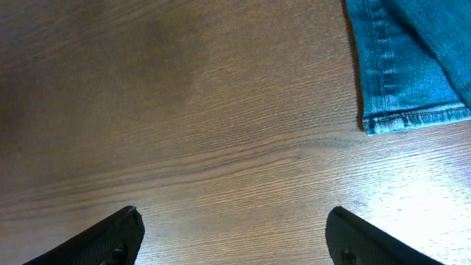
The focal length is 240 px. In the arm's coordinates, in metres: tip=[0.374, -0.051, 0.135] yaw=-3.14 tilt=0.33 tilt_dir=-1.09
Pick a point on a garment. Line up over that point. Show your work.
Garment: pixel (413, 32)
Going straight down, the gripper lands at: (256, 147)
Error right in the picture ≈ 0.123 m
Error up in the picture ≈ 0.101 m
Picture right, in the arm's axes = (cos(yaw), sin(yaw)) = (cos(-3.14), sin(-3.14)) = (-1.000, -0.002)
Picture up, in the arm's axes = (-sin(yaw), cos(yaw)) = (0.002, -1.000)
Move = error right × picture right + error up × picture up = 0.123 × (-1.000, -0.002) + 0.101 × (0.002, -1.000) = (-0.123, -0.101) m
Goal = tip + move = (0.374, -0.051) + (-0.123, -0.101) = (0.251, -0.152) m
Distance to move = √((-0.123)² + (-0.101)²) = 0.159 m
Lined up already (within 0.02 m)? 0.159 ≥ 0.02, so no
